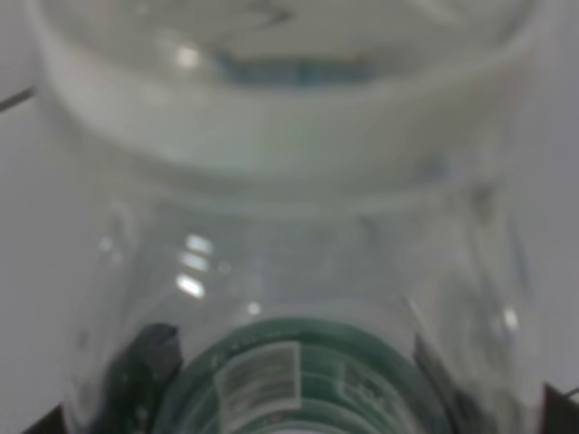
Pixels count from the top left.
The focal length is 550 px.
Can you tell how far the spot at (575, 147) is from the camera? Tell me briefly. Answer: 29.1 cm from the camera.
